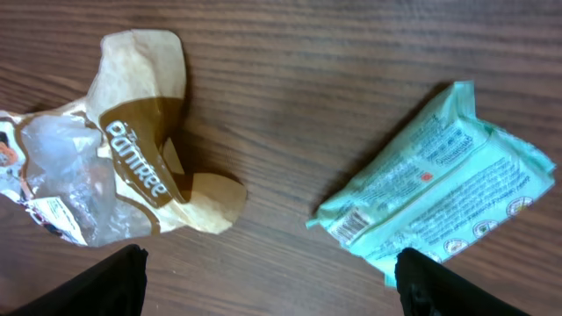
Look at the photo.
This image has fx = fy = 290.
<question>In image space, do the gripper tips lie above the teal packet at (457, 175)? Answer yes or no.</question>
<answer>No.</answer>
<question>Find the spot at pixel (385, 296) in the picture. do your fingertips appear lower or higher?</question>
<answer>In the picture, the fingertips appear higher than the spot at pixel (385, 296).</answer>
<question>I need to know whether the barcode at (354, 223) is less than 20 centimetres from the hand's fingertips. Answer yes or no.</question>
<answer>yes</answer>
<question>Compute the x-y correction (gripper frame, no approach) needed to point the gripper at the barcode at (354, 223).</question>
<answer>It's 4.8 centimetres to the right and 4.4 centimetres down in the gripper's frame.</answer>
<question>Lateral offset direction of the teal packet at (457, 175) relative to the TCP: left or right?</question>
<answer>It's right for the teal packet at (457, 175).</answer>
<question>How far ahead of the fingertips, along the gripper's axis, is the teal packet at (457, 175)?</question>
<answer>About 5.6 centimetres.</answer>
